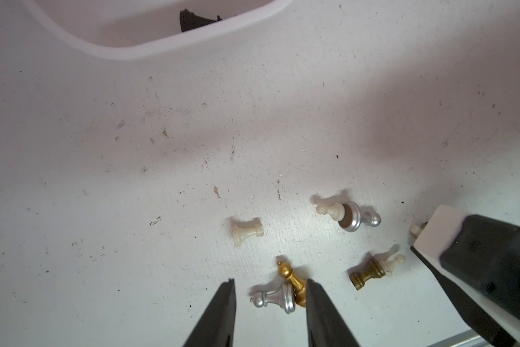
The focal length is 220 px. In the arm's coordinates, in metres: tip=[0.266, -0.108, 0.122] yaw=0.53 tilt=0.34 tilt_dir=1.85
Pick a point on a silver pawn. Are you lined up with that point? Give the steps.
Silver pawn: at (282, 296)
Where the gripper would land: (258, 209)
Error right in the picture ≈ 0.020 m
Error up in the picture ≈ -0.073 m
Picture right, in the arm's axes = (cos(yaw), sin(yaw)) = (cos(0.53), sin(0.53)) = (0.863, 0.506)
Picture up, in the arm's axes = (-sin(yaw), cos(yaw)) = (-0.506, 0.863)
Move = error right × picture right + error up × picture up = 0.020 × (0.863, 0.506) + (-0.073) × (-0.506, 0.863) = (0.054, -0.053) m
Target = tip + move = (0.266, -0.108) + (0.054, -0.053) = (0.320, -0.161) m
Length of the move = √(0.054² + (-0.053)²) = 0.076 m
Lined up (within 0.02 m)? 0.076 ≥ 0.02, so no
